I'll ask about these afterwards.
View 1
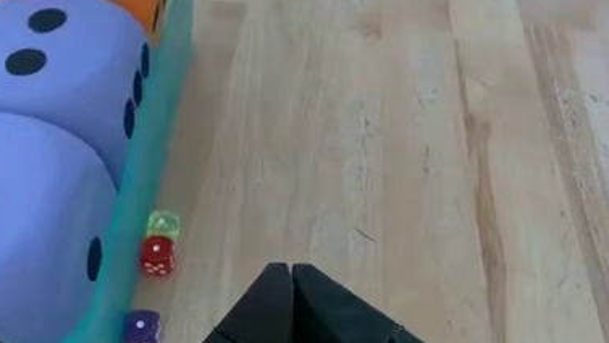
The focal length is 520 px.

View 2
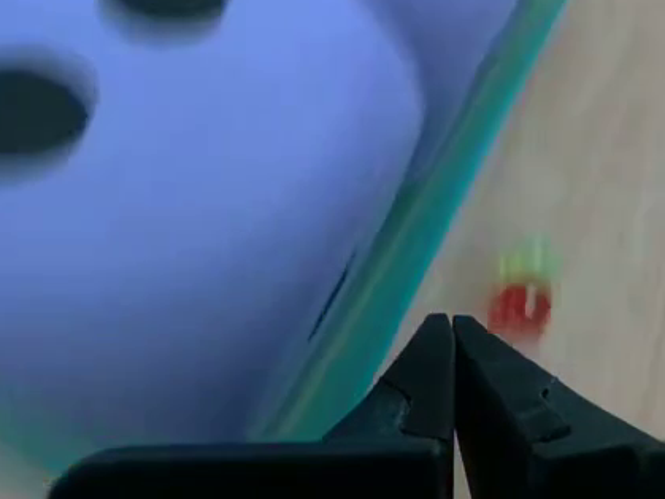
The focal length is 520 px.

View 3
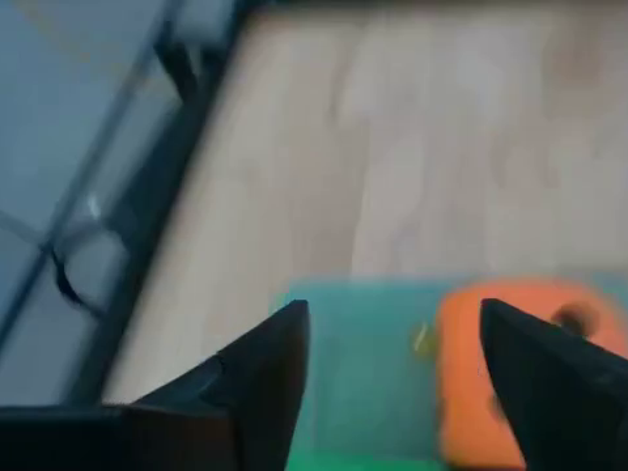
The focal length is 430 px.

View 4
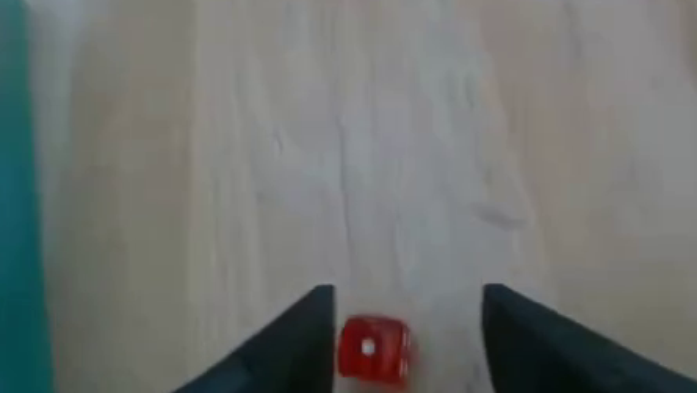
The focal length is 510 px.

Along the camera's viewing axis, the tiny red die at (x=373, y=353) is 11cm out.
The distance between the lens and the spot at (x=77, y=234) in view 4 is 15cm.
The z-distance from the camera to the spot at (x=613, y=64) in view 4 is 13cm.
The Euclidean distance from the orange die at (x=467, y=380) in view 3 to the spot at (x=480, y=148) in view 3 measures 20cm.
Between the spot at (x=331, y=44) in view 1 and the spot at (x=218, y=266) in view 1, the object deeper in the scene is the spot at (x=331, y=44) in view 1.
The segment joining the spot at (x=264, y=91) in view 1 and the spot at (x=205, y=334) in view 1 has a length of 15cm.
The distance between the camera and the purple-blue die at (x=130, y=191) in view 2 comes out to 15cm.
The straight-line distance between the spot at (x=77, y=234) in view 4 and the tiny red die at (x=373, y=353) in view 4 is 10cm.
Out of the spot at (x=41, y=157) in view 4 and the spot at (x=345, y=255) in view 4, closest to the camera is the spot at (x=345, y=255) in view 4.
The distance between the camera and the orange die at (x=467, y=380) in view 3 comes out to 16cm.
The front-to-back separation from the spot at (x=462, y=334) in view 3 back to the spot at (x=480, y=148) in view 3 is 14cm.
